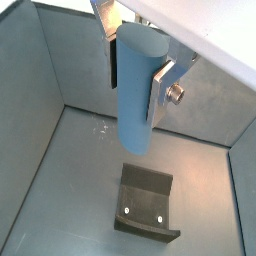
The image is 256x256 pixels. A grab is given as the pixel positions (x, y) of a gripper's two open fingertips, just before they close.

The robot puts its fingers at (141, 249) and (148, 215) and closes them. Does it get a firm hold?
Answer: Yes

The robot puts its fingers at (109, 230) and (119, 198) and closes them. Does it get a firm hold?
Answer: No

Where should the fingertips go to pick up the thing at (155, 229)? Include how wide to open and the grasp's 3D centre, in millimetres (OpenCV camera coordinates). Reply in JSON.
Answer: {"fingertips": [[143, 242], [144, 221]], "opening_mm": 29, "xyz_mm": [38, 156, 316]}

